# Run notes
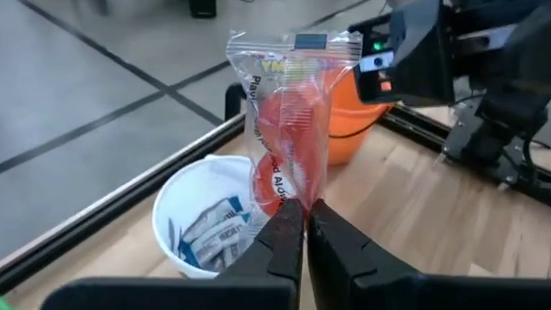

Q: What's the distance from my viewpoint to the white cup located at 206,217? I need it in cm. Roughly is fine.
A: 39
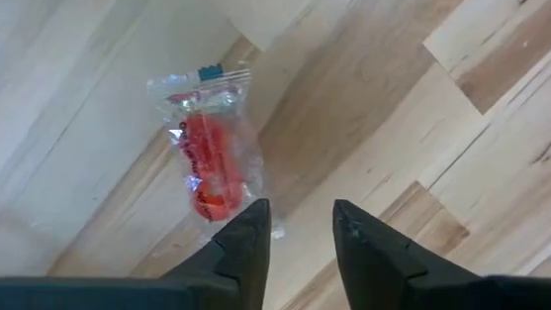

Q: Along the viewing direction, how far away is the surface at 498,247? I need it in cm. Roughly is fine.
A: 16
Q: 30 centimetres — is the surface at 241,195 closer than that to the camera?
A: Yes
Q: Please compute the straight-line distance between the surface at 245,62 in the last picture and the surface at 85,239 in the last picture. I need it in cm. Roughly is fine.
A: 10
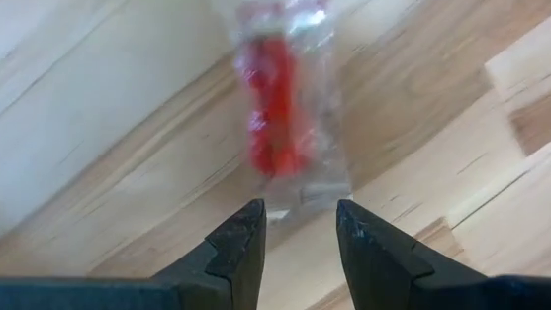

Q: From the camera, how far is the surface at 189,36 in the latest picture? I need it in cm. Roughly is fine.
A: 10
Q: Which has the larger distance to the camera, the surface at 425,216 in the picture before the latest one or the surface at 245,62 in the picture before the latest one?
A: surface at 425,216 in the picture before the latest one
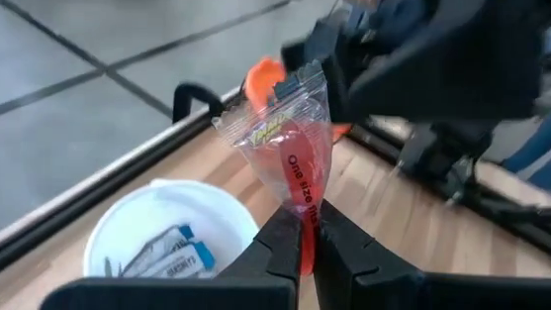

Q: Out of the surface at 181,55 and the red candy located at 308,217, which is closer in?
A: red candy located at 308,217
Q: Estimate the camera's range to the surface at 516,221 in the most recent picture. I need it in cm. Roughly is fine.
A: 54
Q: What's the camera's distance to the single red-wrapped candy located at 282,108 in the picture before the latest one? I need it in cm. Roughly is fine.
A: 11
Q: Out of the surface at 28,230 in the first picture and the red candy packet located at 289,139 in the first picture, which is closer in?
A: red candy packet located at 289,139 in the first picture
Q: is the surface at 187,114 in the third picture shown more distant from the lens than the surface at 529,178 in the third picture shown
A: No
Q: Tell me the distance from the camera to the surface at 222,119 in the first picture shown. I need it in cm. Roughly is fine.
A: 202
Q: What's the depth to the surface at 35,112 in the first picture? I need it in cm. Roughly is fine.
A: 191
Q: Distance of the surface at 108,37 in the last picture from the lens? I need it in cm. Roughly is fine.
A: 227
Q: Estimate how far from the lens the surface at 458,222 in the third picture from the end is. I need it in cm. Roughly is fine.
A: 16
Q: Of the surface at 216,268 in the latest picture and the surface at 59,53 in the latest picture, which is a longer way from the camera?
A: surface at 59,53 in the latest picture
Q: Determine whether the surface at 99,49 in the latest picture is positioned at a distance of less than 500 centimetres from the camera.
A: Yes
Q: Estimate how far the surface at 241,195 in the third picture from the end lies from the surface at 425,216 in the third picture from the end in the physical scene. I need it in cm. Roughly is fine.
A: 9
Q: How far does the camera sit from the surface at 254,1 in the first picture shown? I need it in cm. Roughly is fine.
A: 370
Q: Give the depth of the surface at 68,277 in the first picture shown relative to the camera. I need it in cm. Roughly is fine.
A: 36
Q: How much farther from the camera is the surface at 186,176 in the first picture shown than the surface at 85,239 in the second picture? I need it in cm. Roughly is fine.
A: 21
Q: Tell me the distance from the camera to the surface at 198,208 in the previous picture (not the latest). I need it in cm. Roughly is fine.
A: 12
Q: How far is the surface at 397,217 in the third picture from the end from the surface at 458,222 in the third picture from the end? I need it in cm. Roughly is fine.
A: 3
